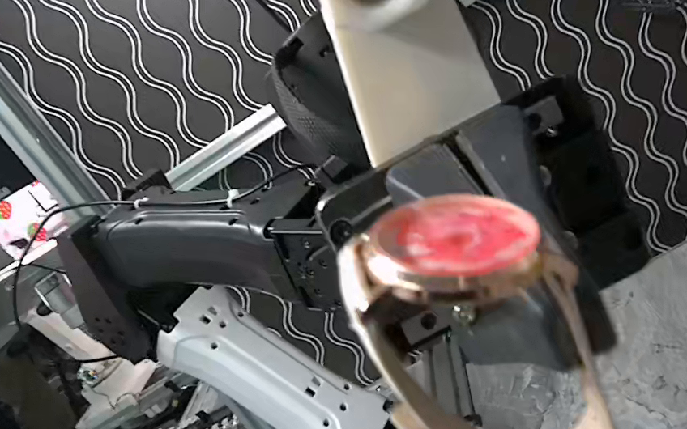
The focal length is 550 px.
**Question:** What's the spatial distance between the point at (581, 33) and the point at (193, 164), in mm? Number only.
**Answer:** 495

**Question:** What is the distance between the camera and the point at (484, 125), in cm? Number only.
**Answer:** 16.6

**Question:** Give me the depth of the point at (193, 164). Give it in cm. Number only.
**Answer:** 69.3

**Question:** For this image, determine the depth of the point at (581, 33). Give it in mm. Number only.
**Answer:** 623

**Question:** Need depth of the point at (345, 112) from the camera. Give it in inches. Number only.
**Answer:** 9.7

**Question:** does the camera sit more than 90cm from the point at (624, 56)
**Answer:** No.

